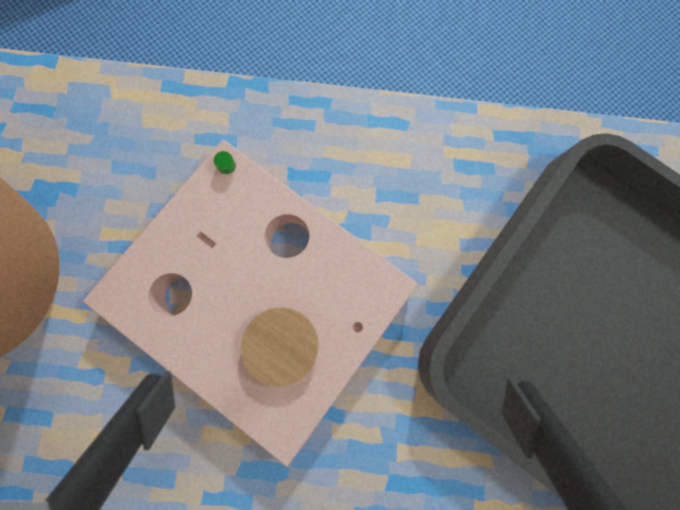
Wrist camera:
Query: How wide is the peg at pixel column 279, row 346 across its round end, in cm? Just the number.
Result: 4.3
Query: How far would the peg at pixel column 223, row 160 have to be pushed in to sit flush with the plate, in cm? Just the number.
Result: 0.8
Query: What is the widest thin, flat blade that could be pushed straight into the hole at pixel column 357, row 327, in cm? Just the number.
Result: 0.6
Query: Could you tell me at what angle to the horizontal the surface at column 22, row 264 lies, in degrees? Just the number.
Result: 77
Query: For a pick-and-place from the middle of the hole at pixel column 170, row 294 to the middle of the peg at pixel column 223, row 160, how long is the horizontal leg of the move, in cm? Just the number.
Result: 8.6
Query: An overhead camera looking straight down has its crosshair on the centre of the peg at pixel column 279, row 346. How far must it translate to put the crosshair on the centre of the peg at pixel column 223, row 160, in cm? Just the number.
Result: 11.6
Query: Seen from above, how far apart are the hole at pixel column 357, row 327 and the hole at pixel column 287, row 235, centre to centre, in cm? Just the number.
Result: 6.9
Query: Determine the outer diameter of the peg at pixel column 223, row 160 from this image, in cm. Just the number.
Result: 1.2
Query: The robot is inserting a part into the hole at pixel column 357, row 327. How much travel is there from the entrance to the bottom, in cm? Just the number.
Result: 0.5
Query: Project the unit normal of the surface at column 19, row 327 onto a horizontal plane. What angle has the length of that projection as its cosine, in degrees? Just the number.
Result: 16
